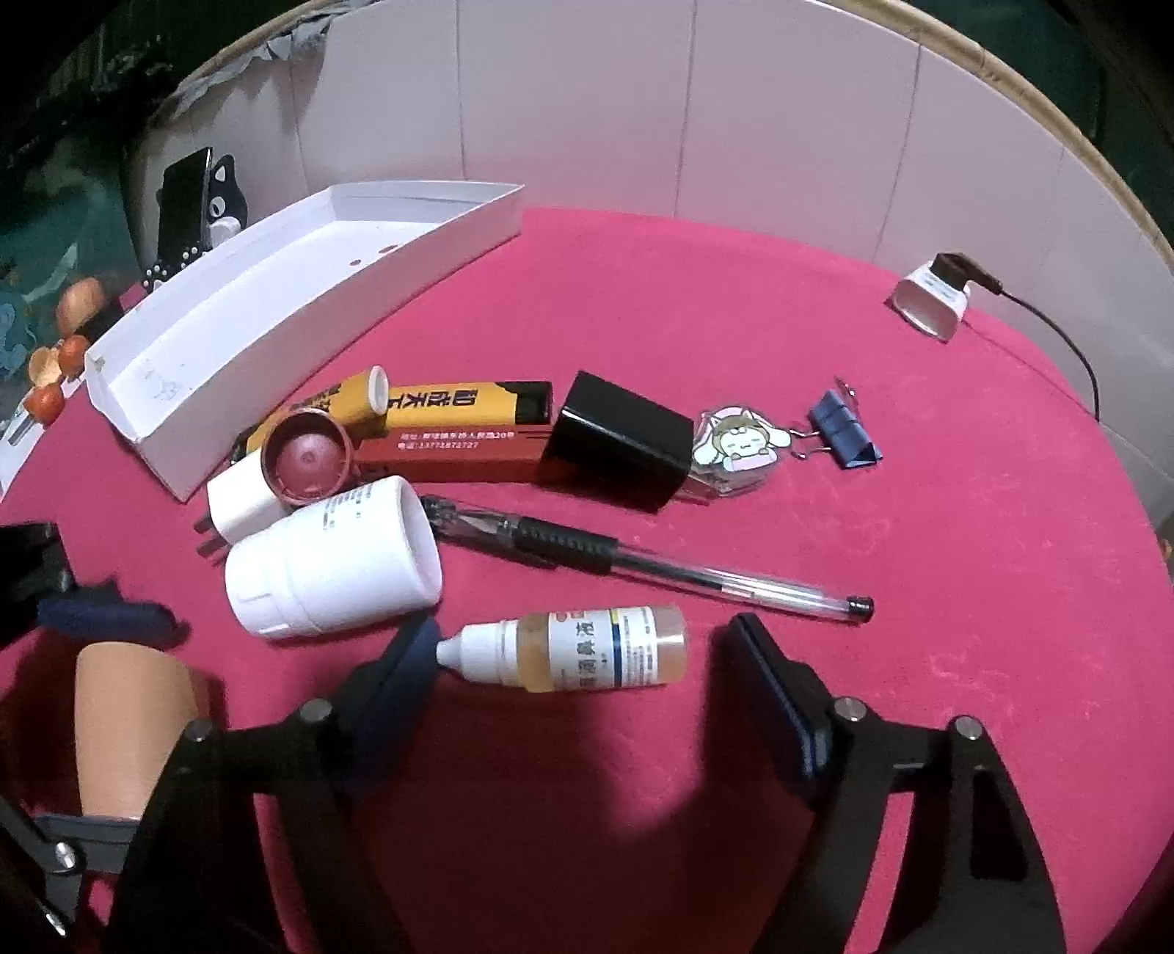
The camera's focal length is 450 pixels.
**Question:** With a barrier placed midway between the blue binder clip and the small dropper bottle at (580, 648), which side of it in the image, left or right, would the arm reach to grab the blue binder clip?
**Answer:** Right.

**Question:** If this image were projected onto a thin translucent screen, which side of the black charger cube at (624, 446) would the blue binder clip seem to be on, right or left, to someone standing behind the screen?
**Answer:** Left.

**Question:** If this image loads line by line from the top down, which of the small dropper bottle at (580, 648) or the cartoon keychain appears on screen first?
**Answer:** The cartoon keychain.

